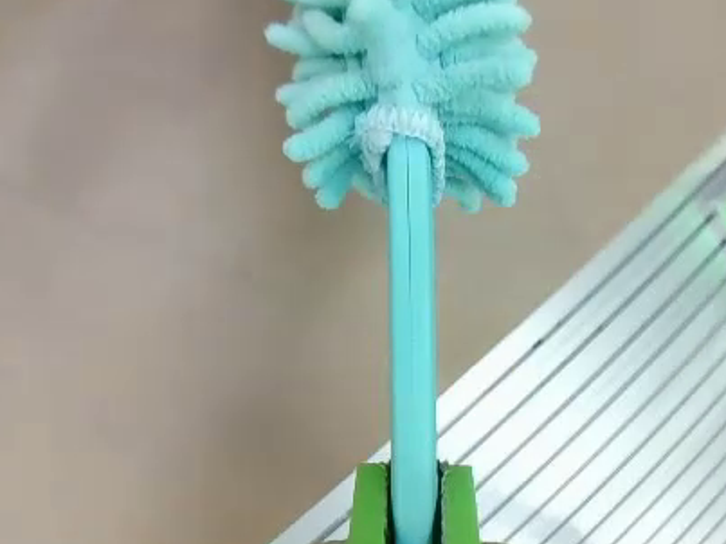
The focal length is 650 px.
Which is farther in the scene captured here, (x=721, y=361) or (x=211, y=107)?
(x=721, y=361)

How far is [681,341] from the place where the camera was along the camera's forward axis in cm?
56.9

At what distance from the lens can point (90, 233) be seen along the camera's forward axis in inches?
13.27

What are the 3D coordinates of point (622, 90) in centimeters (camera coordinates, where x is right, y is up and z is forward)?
(16.9, 12.2, 39.8)

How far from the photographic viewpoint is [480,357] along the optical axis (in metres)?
0.380

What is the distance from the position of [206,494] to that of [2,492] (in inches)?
4.90

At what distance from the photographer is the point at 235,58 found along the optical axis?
351 millimetres

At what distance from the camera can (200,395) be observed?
13.76 inches

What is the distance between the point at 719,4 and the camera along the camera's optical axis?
41.5cm

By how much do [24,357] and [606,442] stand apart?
0.481 meters

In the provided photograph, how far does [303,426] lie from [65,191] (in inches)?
7.36

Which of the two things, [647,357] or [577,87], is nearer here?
[577,87]

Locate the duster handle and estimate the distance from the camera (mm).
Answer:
(413,325), 127 mm

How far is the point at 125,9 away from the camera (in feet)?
1.108

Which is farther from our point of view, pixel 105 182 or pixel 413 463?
pixel 105 182

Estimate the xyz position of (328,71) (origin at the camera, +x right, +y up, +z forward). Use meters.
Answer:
(-0.008, 0.043, 0.137)

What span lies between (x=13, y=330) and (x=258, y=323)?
0.461 feet

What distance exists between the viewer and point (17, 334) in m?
0.329
